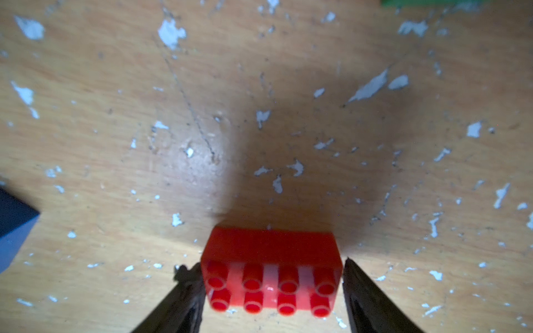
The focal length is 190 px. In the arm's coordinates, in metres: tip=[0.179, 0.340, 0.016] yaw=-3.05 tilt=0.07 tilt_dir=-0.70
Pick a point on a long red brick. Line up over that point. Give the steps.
Long red brick: at (271, 247)
Where the gripper would land: (270, 271)
Gap right in the image ≈ 0.000 m
Gap up in the image ≈ 0.015 m
Image right, in the arm's axes = (cos(yaw), sin(yaw)) = (cos(-3.05), sin(-3.05)) = (-0.996, -0.091)
Image up, in the arm's axes = (-sin(yaw), cos(yaw)) = (0.091, -0.996)
Move = gap right * image right + gap up * image up = 0.000 * (-0.996, -0.091) + 0.015 * (0.091, -0.996) = (0.001, -0.015) m
Target = tip + move = (0.179, 0.340) + (0.001, -0.015) = (0.180, 0.325) m
Length of the move = sqrt(0.001^2 + (-0.015)^2) = 0.015 m
Lined up already (within 0.02 m)? 0.015 < 0.02, so yes
